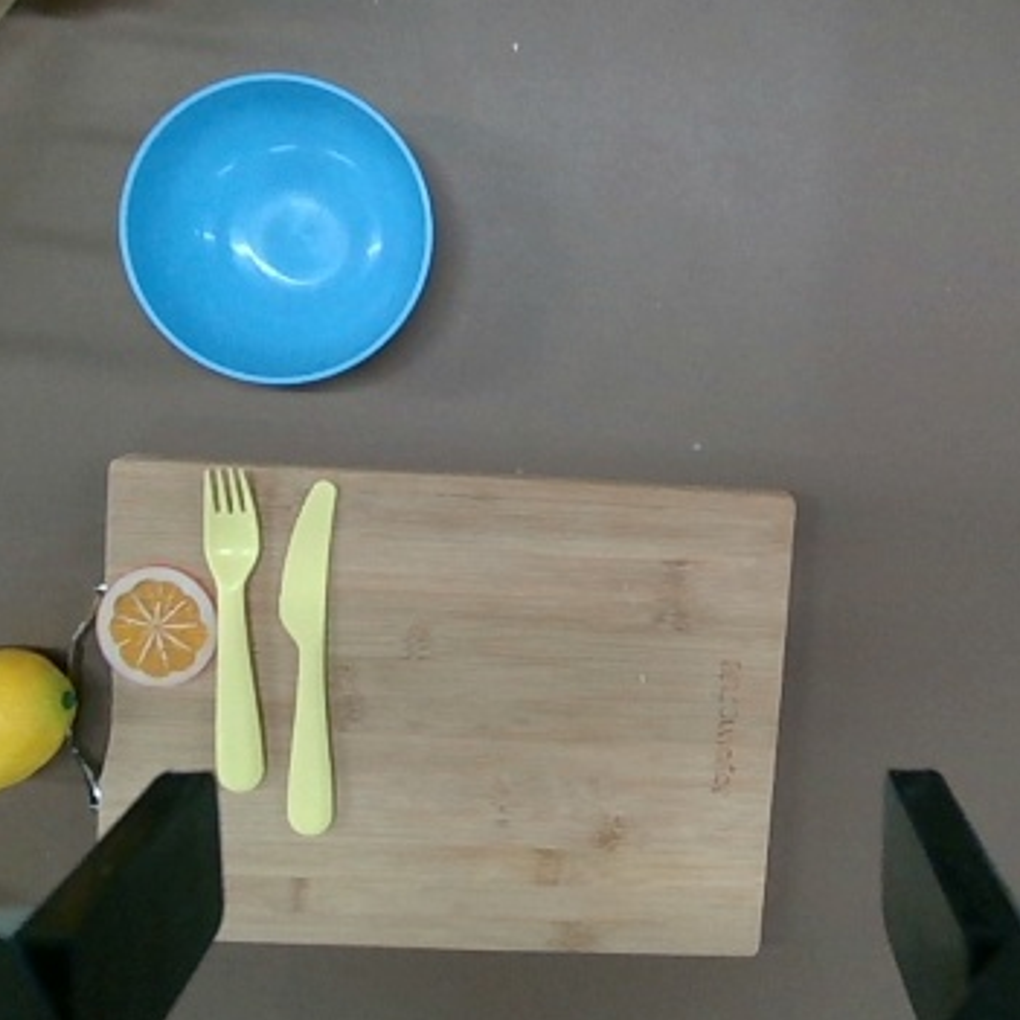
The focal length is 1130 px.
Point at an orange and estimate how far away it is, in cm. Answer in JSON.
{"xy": [155, 626], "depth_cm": 53.3}
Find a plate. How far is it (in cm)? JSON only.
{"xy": [277, 219], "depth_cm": 52.5}
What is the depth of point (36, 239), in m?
0.532
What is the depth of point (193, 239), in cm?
50.9
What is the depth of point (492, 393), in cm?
55.2
